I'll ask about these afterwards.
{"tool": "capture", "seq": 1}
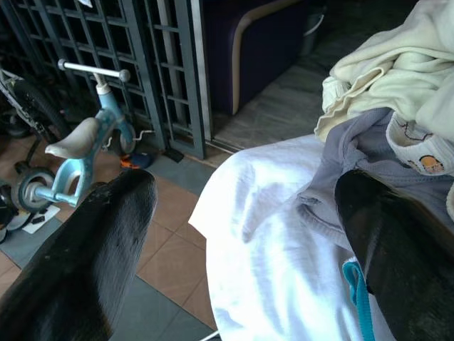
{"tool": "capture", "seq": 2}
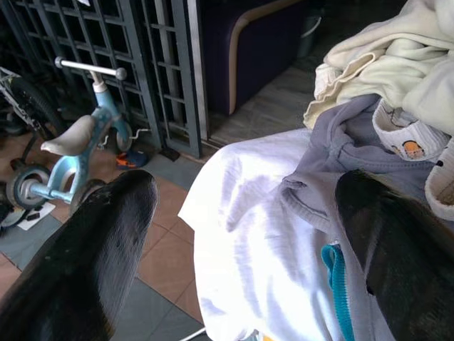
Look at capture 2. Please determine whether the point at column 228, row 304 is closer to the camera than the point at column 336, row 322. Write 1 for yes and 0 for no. 0
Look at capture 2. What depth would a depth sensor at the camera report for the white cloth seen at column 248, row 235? 253 mm
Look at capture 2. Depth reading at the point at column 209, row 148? 1295 mm
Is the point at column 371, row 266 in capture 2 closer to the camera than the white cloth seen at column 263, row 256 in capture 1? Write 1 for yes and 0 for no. 1
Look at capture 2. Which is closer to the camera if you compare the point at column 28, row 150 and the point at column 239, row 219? the point at column 239, row 219
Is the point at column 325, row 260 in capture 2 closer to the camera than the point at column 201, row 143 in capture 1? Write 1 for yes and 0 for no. 1
